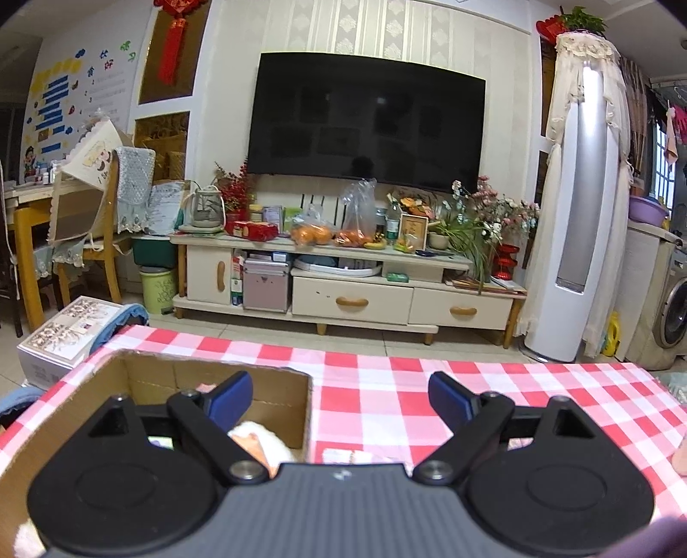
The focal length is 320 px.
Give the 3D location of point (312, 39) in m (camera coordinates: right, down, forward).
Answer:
(-0.145, -1.307, 1.197)

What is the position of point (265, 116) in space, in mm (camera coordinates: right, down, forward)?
(-358, -874, 1305)

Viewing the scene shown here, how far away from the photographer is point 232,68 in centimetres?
125.0

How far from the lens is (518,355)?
1352mm

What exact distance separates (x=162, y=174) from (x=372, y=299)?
132.7 cm

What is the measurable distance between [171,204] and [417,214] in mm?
1224

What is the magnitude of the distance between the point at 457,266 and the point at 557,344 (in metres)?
0.639

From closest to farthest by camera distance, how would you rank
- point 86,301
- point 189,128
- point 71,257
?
point 86,301 < point 71,257 < point 189,128

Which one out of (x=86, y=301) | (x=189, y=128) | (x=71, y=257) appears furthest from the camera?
(x=189, y=128)

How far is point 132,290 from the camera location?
1.545m

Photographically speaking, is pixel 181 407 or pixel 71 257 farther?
pixel 71 257

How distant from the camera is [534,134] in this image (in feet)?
4.266

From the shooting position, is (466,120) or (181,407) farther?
(466,120)

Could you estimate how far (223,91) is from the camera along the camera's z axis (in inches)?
50.93

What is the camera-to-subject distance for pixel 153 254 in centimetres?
134.9

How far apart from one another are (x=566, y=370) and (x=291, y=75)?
5.125 feet

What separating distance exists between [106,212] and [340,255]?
1068 millimetres

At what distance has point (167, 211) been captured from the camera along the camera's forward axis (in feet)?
4.650

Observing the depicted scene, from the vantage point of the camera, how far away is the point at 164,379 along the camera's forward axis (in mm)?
271

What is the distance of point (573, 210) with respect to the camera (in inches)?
43.58

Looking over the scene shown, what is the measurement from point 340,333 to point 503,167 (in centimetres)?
117.3

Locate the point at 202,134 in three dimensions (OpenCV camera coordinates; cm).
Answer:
(-71.5, -85.7, 137.4)

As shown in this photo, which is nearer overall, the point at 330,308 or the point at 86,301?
the point at 86,301
